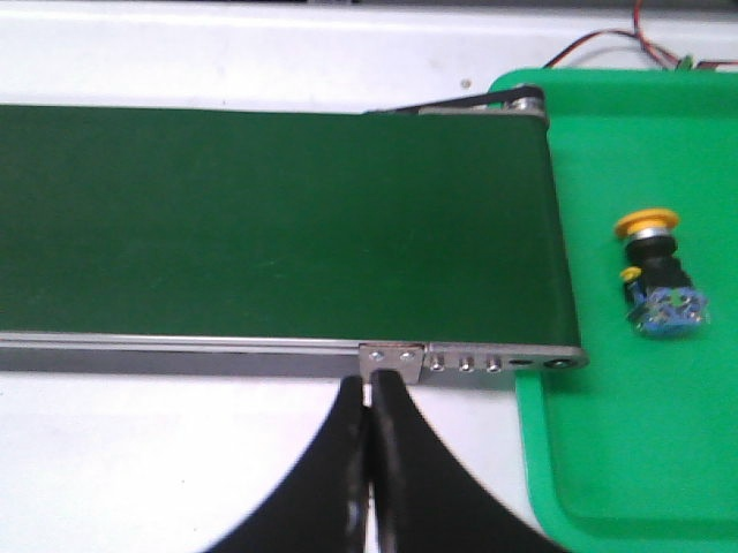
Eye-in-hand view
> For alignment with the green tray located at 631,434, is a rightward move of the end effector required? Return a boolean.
True
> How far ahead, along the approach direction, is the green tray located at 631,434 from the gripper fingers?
17.5 centimeters.
